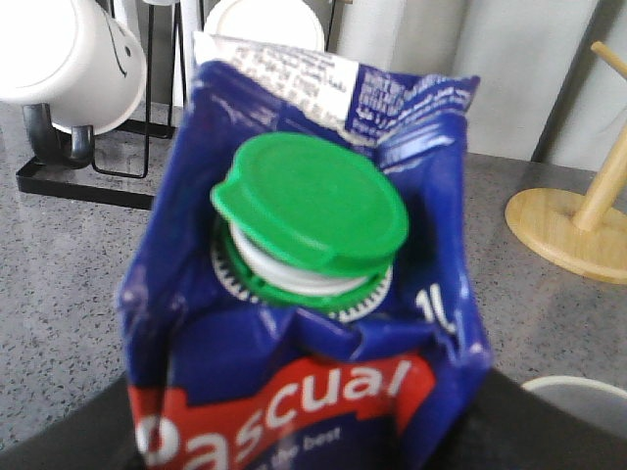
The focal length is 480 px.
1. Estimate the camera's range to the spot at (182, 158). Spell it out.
sixty-nine millimetres
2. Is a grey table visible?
yes
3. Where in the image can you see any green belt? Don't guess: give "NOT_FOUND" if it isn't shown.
NOT_FOUND
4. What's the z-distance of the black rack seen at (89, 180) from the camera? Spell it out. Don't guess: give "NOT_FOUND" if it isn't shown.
four hundred thirteen millimetres
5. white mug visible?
yes
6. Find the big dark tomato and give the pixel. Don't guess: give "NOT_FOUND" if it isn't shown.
NOT_FOUND
